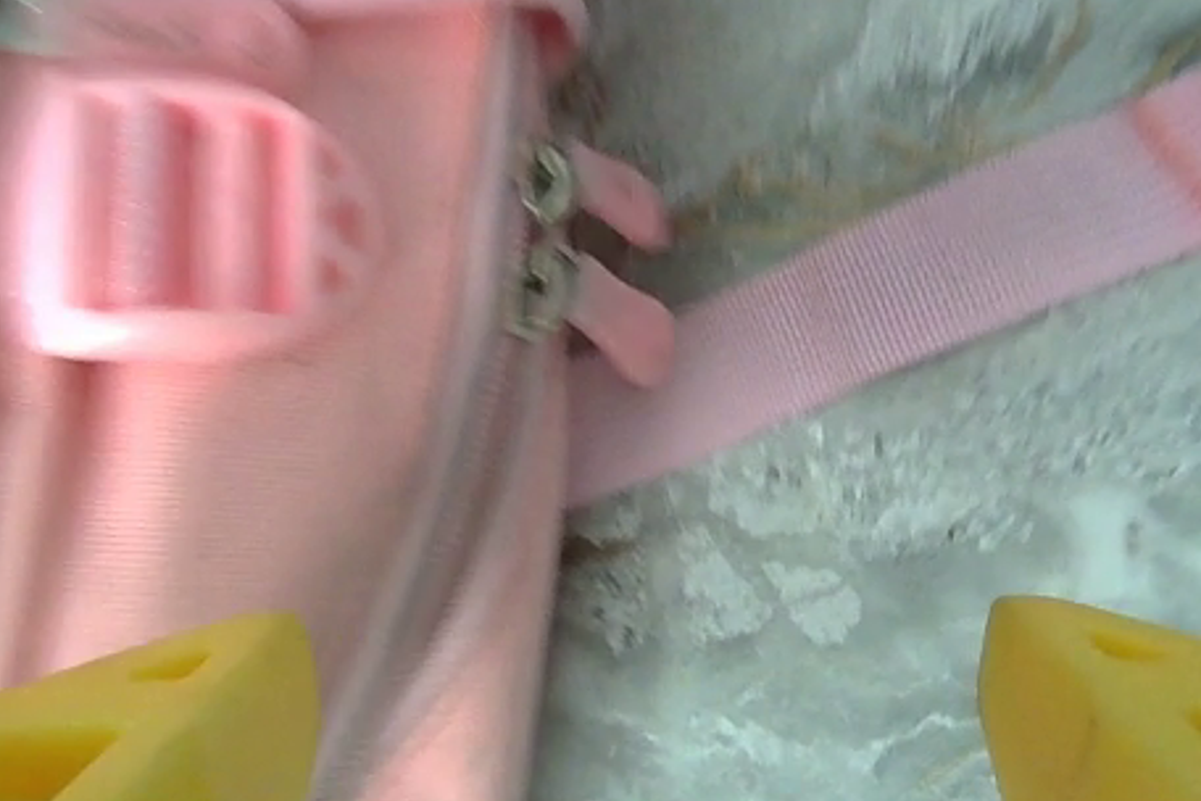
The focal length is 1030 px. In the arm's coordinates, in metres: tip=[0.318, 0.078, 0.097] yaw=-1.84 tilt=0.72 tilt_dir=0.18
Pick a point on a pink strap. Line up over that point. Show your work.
Pink strap: pixel (923, 277)
Where the gripper would land: (829, 569)
Error right in the picture: about 0.019 m
Error up in the picture: about 0.048 m
Picture right, in the arm's axes = (cos(yaw), sin(yaw)) = (cos(-1.84), sin(-1.84)) = (-0.266, -0.964)
Picture up, in the arm's axes = (-sin(yaw), cos(yaw)) = (0.964, -0.266)
Move = error right * picture right + error up * picture up = 0.019 * (-0.266, -0.964) + 0.048 * (0.964, -0.266) = (0.041, -0.031) m
New position = tip + move = (0.318, 0.078) + (0.041, -0.031) = (0.359, 0.047) m
Length of the move = sqrt(0.041^2 + (-0.031)^2) = 0.051 m
Lined up before the move (within 0.02 m)? 0.051 >= 0.02, so no
